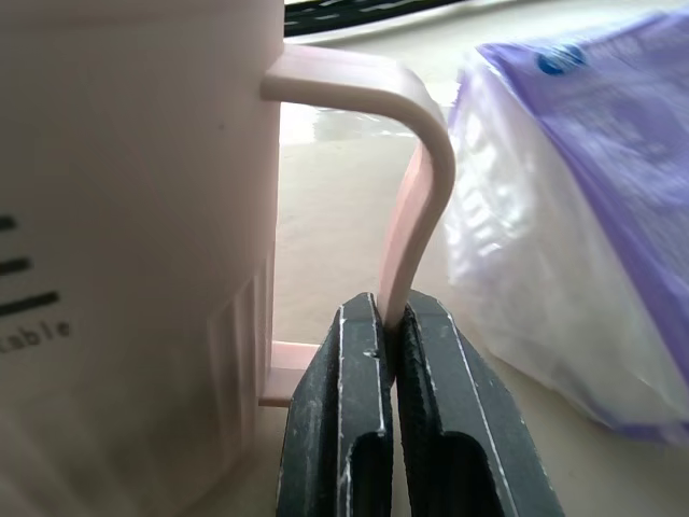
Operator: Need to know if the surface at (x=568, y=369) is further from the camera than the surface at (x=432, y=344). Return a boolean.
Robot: true
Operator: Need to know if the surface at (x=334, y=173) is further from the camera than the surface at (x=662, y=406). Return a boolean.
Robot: true
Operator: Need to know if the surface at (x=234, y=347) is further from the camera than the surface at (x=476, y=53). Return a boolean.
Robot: false
